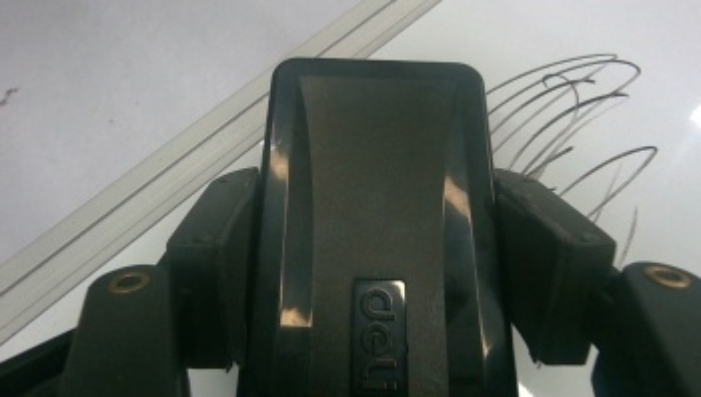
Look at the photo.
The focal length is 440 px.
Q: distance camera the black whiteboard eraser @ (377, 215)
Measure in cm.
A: 8.2 cm
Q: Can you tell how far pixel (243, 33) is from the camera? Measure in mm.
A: 156 mm
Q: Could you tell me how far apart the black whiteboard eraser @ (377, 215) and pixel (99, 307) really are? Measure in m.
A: 0.048 m
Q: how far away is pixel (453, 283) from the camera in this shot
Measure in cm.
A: 7.7 cm
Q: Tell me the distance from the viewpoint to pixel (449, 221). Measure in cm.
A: 8.2 cm
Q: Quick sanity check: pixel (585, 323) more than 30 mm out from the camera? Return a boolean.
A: True
